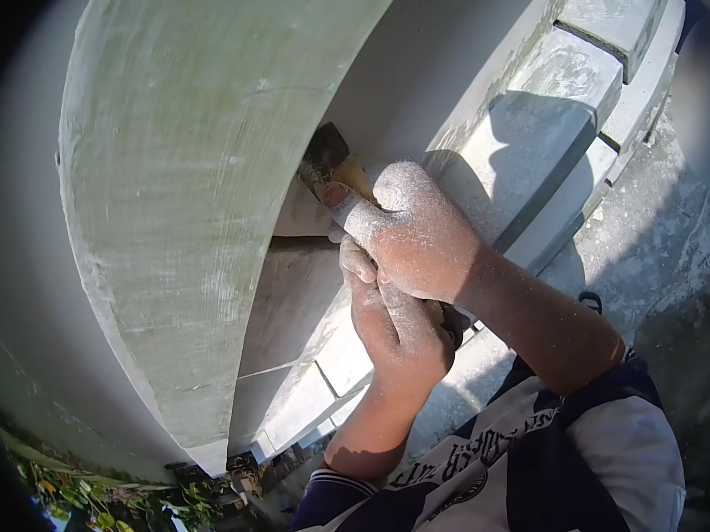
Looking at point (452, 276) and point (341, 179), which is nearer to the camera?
point (452, 276)

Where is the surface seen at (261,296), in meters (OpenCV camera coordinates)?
(-0.093, 0.030, 0.260)

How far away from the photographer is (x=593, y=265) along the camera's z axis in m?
0.83

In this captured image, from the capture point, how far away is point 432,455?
0.935 feet

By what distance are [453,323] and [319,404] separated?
387 millimetres

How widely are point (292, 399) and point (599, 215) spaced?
4.242ft

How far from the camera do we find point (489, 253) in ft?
0.52

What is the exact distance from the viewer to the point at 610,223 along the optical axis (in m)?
0.74

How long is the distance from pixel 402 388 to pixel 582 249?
3.743 ft

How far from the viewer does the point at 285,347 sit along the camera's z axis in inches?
14.73

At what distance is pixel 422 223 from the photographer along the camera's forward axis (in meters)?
0.14

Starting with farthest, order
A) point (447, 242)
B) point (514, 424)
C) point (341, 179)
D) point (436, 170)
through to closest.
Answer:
1. point (514, 424)
2. point (436, 170)
3. point (341, 179)
4. point (447, 242)

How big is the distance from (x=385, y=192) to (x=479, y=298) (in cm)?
8.6

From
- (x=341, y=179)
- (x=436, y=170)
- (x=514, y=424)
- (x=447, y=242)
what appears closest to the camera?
(x=447, y=242)

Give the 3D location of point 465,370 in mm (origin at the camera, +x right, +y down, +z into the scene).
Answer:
(579, 561, 1297)

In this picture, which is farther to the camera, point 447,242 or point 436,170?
point 436,170

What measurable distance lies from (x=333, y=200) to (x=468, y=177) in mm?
151

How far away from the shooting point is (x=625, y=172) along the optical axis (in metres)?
0.68

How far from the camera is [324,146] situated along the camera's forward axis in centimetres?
16.1

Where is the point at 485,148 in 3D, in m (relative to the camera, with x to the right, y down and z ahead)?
(0.123, -0.114, 0.223)

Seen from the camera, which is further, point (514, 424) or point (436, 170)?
point (514, 424)

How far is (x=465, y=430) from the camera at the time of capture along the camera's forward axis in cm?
33.3

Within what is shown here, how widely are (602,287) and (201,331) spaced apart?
4.248 ft
